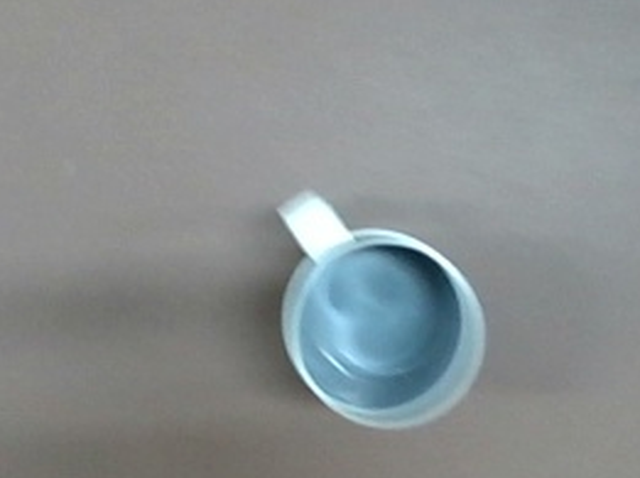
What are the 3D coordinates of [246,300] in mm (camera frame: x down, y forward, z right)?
(33, 506, -39)

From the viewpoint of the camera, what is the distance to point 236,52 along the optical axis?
0.501m

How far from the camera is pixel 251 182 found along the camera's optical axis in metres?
0.504

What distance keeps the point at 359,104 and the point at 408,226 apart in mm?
68

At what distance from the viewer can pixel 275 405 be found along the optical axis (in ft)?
1.668

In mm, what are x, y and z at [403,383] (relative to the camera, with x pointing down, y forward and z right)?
(73, 473, 42)

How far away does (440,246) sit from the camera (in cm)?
50.1

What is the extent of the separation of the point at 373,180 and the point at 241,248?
3.09 inches

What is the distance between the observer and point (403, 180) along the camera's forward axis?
0.500m

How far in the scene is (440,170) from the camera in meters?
0.499

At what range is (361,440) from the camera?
0.508 m

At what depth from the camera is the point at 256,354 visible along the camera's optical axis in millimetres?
508

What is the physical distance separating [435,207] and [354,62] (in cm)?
8.6

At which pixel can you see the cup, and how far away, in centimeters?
(383, 329), 49.5 centimeters

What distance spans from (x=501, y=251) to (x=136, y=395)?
21.1 cm
